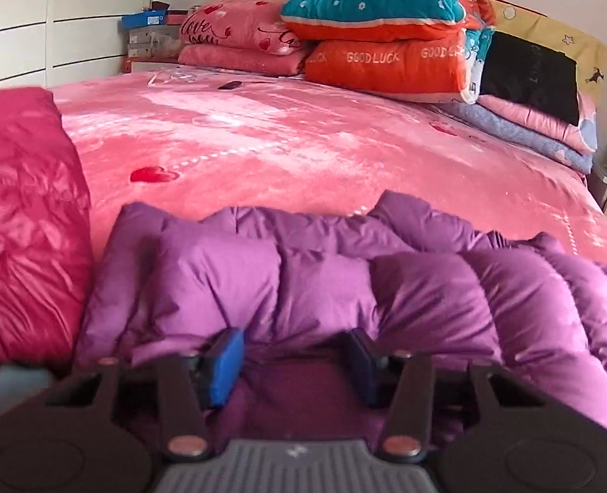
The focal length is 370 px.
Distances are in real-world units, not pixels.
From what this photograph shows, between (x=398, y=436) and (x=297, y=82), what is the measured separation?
3.822 feet

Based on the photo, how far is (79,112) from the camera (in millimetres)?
565

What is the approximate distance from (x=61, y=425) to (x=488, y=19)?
4.709ft

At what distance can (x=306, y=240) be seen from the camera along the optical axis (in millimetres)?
208

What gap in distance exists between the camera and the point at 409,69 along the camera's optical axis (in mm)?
933

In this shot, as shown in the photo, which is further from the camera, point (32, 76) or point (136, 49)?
point (136, 49)

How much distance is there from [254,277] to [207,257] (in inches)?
0.85

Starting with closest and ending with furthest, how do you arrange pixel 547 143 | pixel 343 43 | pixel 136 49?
1. pixel 547 143
2. pixel 343 43
3. pixel 136 49

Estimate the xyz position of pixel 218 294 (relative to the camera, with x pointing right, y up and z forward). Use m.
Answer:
(-0.034, -0.019, 0.143)

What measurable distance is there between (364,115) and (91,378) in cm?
79.7

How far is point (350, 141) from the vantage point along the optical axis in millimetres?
577

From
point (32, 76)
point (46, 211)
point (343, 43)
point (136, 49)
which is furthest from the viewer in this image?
point (136, 49)

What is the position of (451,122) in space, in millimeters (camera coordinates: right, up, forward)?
(438, 367, 976)

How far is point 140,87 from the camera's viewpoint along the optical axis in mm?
834

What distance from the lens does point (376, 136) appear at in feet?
2.125

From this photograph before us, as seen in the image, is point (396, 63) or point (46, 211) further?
point (396, 63)

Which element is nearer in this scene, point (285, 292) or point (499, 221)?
point (285, 292)

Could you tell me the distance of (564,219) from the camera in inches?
19.70

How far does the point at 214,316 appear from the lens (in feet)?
0.454

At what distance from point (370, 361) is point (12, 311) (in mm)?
140

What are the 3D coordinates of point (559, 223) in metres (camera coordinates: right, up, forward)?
(0.408, 0.039, 0.476)

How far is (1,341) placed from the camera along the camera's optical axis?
0.107 metres

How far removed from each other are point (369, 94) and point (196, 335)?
111.0cm
